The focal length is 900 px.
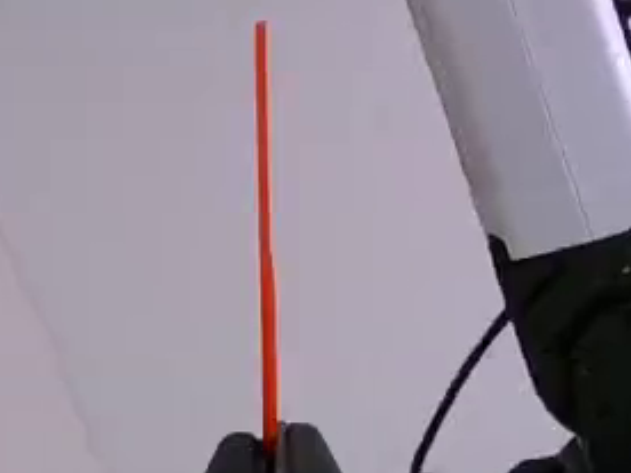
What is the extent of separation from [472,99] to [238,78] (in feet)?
1.766

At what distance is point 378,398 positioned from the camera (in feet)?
2.810

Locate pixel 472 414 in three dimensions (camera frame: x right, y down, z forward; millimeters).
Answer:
(144, 163, 859)

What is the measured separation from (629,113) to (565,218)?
33 millimetres

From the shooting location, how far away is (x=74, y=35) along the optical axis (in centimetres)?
77.0

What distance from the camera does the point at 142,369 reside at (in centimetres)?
86.2

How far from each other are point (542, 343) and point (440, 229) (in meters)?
0.539

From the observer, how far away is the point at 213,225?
812 millimetres

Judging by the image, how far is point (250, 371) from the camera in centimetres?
85.6

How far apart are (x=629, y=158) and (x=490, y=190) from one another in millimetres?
38

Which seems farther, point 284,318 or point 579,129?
point 284,318

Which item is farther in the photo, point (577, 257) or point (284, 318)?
point (284, 318)

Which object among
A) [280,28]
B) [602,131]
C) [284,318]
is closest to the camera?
[602,131]

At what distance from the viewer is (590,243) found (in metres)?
0.255

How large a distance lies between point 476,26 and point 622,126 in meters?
0.048

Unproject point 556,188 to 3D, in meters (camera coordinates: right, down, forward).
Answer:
(0.067, -0.014, 0.253)

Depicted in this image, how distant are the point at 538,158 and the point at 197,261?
59.9 cm

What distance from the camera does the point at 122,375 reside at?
86.6 cm

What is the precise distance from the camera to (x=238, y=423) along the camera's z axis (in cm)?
87.5

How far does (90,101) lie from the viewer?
787 mm

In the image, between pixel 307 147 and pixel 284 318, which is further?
pixel 284 318

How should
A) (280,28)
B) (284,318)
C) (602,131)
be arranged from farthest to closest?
(284,318) > (280,28) > (602,131)

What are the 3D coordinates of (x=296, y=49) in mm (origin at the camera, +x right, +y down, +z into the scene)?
(-17, -161, 757)
